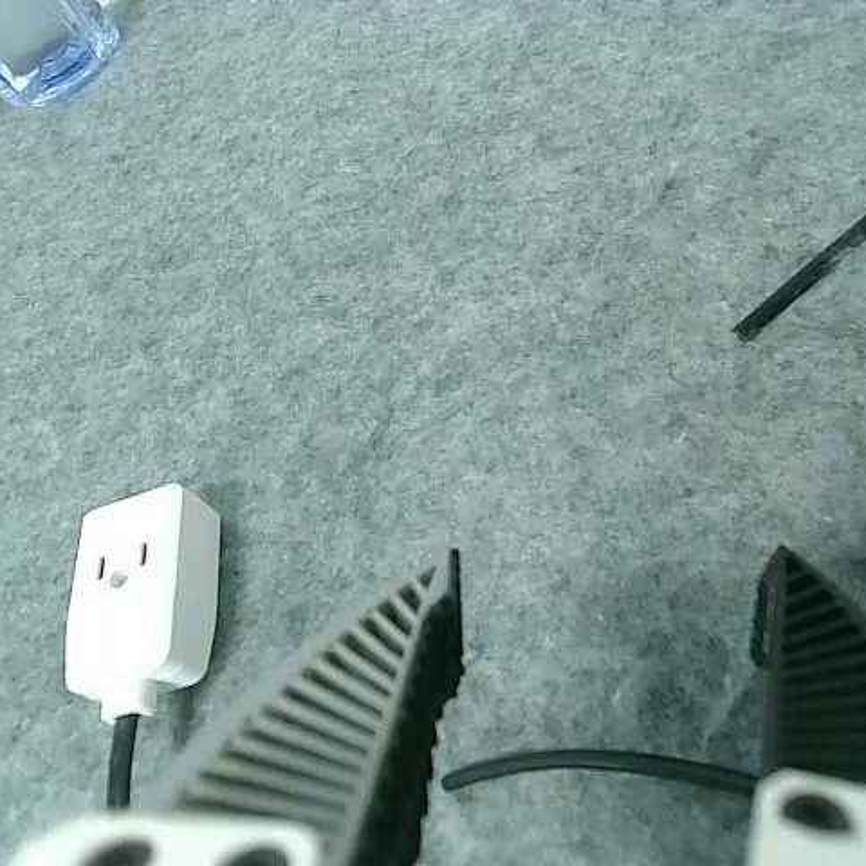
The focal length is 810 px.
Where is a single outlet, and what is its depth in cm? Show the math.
Location: (141, 587)
Opposite edges: (130, 714), (157, 488)
Size in the image = √((157 - 130)² + (714 - 488)²) = 228 px
Physical size ≈ 4.9 cm
Distance = focal length · physical size / size in the image = 810 · 4.9 / 228 = 17.4 cm
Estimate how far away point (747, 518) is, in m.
0.169
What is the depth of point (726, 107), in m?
0.217
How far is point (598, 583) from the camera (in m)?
0.171
